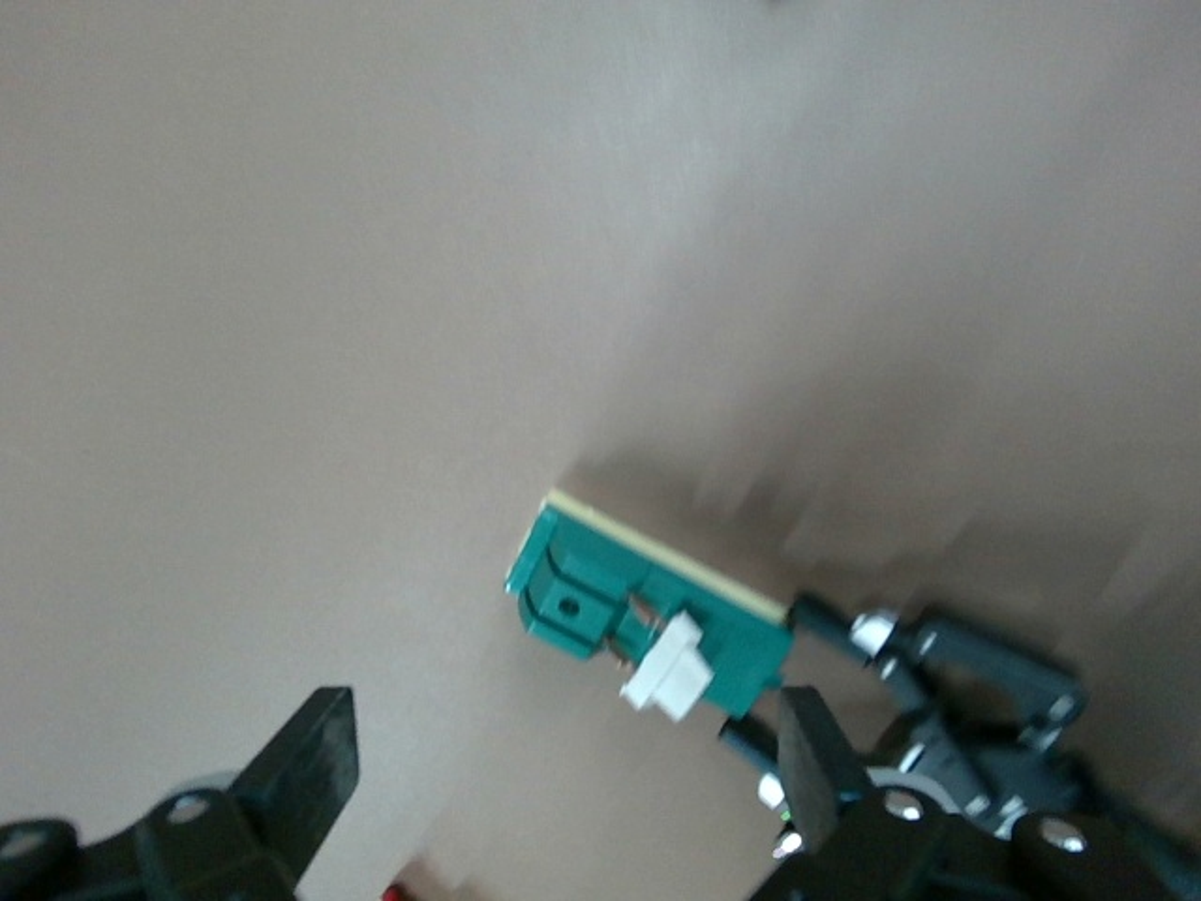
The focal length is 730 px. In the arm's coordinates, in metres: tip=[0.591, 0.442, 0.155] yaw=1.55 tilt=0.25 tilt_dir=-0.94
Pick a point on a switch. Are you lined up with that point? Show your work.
Switch: pixel (648, 609)
Where the gripper would land: (648, 494)
Error right in the picture ≈ 0.005 m
Error up in the picture ≈ -0.035 m
Picture right, in the arm's axes = (cos(yaw), sin(yaw)) = (cos(1.55), sin(1.55)) = (0.021, 1.000)
Picture up, in the arm's axes = (-sin(yaw), cos(yaw)) = (-1.000, 0.021)
Move = error right × picture right + error up × picture up = 0.005 × (0.021, 1.000) + (-0.035) × (-1.000, 0.021) = (0.035, 0.004) m
New position = tip + move = (0.591, 0.442) + (0.035, 0.004) = (0.626, 0.446) m
Length of the move = √(0.035² + 0.004²) = 0.035 m
Lined up (within 0.02 m)? 0.035 ≥ 0.02, so no
